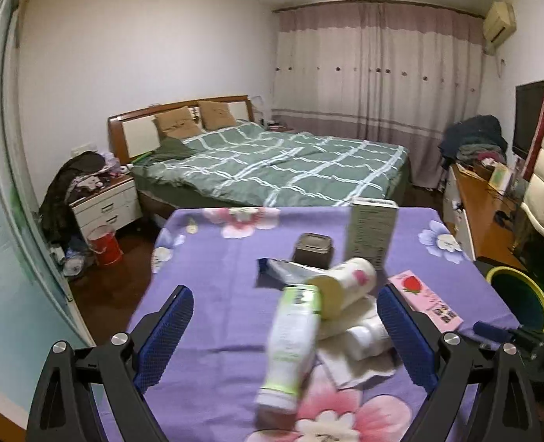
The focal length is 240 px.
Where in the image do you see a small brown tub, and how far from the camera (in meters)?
[313,250], 0.389 meters

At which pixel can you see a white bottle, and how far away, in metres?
(294,338), 0.218 metres

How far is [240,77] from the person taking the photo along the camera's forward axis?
2.785 meters

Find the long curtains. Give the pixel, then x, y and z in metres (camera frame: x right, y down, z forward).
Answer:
(378, 72), at (1.339, -1.904, 2.421)

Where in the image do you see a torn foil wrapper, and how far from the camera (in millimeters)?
(284, 270), 364 millimeters

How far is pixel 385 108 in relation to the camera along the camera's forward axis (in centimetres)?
258.9

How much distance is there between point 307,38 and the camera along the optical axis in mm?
2686

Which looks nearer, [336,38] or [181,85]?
[181,85]

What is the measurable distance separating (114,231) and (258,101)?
103.69 inches

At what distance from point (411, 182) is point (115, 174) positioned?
9.164 feet

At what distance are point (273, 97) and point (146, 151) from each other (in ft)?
7.370

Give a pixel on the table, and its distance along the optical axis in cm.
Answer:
(222, 280), 37.0 cm

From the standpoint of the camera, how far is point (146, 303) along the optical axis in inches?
12.59

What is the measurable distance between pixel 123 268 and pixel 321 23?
12.147 ft

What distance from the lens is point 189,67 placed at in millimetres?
2158

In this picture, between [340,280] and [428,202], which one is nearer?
[340,280]

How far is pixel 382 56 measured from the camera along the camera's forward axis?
2.280m

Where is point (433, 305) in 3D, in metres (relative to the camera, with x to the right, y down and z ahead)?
(0.208, 0.109, 0.246)

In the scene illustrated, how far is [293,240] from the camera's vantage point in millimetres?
459

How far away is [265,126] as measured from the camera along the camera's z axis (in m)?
3.370

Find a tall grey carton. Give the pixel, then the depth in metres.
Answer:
(370, 233), 0.344 metres

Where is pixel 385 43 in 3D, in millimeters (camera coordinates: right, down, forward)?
(1397, -2262, 2169)

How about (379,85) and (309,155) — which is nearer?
(309,155)
